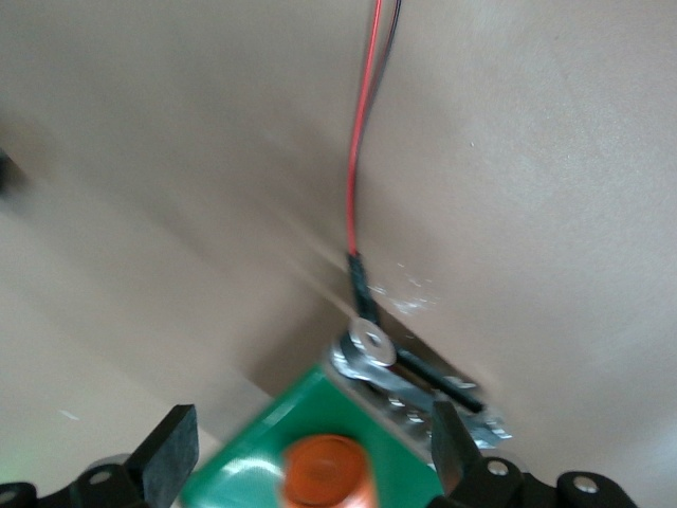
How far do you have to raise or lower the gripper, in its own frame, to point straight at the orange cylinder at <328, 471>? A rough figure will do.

down by 6 cm

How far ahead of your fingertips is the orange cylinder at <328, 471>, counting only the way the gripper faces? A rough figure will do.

6 cm

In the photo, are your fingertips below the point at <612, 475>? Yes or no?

no

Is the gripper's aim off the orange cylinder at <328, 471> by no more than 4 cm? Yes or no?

no

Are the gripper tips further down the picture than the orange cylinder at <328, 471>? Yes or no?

no

